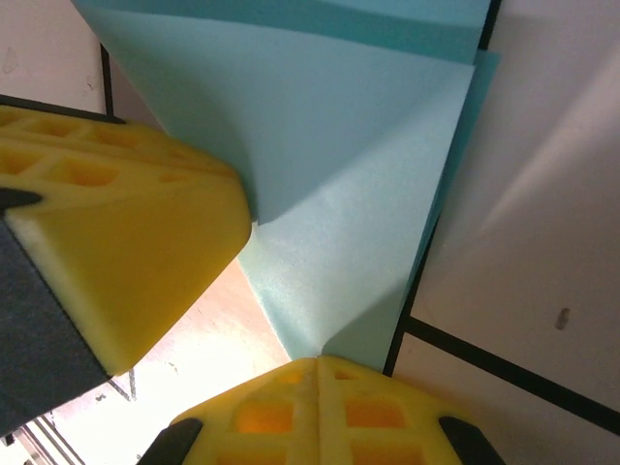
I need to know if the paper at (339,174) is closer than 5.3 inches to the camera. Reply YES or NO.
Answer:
YES.
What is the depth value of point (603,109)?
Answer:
2.0 inches.
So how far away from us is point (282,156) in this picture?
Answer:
3.0 inches.
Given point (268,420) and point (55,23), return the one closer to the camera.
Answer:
Point (268,420).
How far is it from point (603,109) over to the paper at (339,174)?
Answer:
1.6 inches.
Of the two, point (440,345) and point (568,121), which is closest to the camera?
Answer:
Point (568,121).
